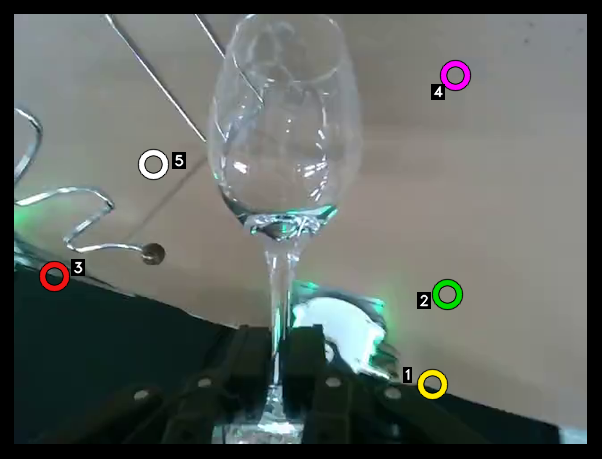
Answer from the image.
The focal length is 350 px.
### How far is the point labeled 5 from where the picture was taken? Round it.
Somewhere near 60 cm.

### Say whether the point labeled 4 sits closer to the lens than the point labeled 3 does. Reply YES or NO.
YES.

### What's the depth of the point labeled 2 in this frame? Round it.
57 cm or so.

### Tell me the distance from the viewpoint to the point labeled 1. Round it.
Approximately 78 cm.

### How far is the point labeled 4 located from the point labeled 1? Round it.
The distance is about 68 cm.

